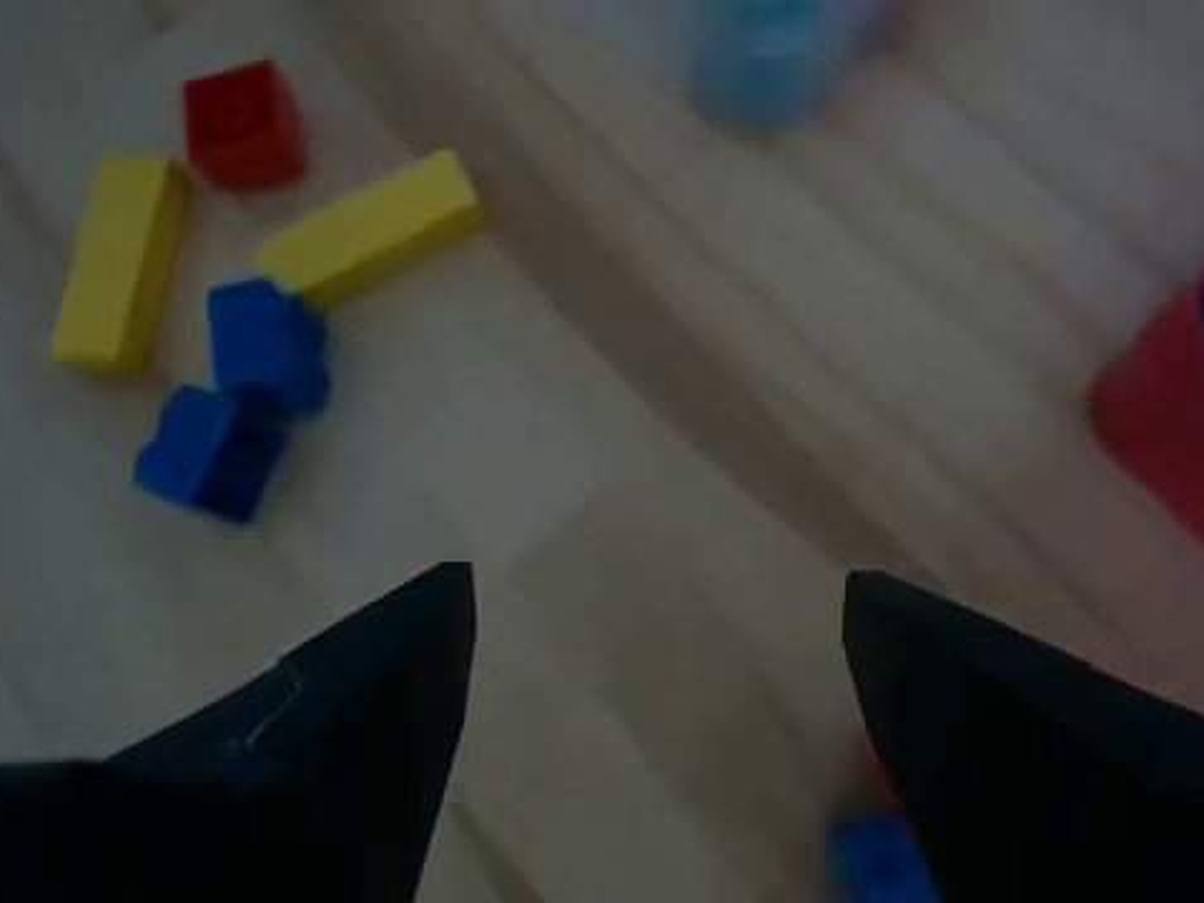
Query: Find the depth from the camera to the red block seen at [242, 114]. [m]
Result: 0.263 metres.
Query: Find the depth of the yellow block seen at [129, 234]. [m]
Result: 0.264 metres.
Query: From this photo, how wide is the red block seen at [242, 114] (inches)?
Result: 1.4 inches.
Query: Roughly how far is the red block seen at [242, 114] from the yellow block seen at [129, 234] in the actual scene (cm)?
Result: 5.4 centimetres.
